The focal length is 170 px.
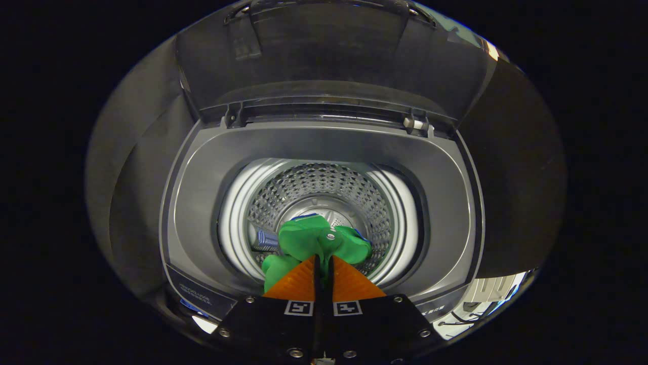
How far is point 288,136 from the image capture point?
0.594ft

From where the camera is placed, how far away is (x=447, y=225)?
159mm

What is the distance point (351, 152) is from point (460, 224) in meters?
0.168

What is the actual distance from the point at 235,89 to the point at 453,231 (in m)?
0.319

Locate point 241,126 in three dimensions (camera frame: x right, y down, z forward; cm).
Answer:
(-10.8, -8.9, 17.2)

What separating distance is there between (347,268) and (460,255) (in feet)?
0.413

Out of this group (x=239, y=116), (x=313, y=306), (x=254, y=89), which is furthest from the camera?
(x=239, y=116)

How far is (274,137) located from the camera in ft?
0.594

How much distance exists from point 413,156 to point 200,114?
30.5 centimetres

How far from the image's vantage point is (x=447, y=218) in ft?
0.534

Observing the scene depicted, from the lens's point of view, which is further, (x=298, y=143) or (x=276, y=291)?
(x=298, y=143)

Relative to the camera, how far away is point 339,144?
191 mm

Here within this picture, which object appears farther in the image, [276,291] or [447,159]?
[447,159]

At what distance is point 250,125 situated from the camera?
0.560 ft

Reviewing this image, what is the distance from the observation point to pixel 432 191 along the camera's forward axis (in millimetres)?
193

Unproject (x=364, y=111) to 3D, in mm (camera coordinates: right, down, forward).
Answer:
(43, -106, 172)

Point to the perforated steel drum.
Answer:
(324, 185)

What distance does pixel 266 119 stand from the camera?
17.5 cm

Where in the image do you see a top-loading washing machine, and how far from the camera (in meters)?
(446,203), 0.169 meters
